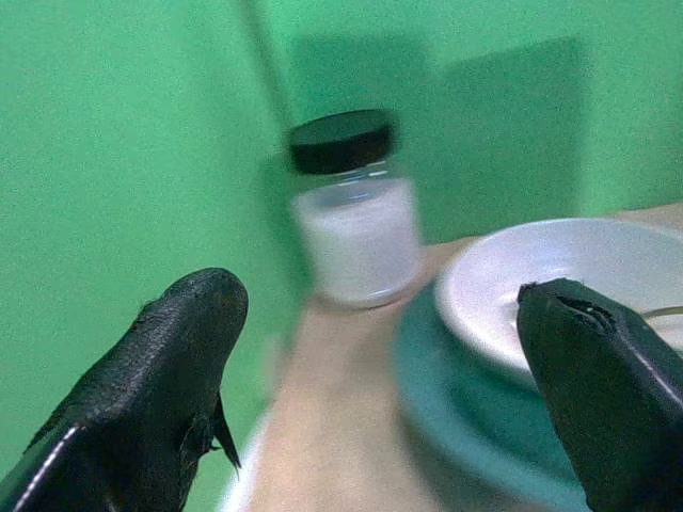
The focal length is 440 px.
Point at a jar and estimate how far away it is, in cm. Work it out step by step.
Location: (354, 213)
Opposite edges: (298, 224), (412, 196)
Size in pixels = √((412 − 298)² + (224 − 196)²) = 117 px
Real size ≈ 10.6 cm
Distance from the camera = focal length × real size ÷ size in pixels = 440 × 10.6 ÷ 117 = 39.9 cm
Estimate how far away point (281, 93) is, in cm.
42.2
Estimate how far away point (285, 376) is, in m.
0.348
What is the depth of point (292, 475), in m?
0.267
